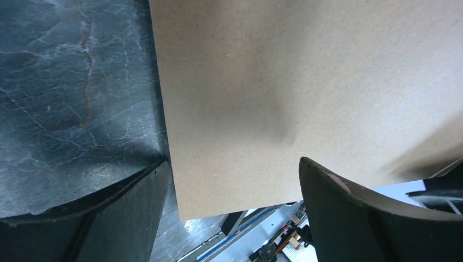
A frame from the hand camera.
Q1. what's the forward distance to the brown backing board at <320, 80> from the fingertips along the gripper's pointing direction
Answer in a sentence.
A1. In the pointing direction, the distance still to close between the jaws and the brown backing board at <320, 80> is 1 inch.

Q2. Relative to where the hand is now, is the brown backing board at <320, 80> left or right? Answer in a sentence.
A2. The brown backing board at <320, 80> is positioned to the gripper's right.

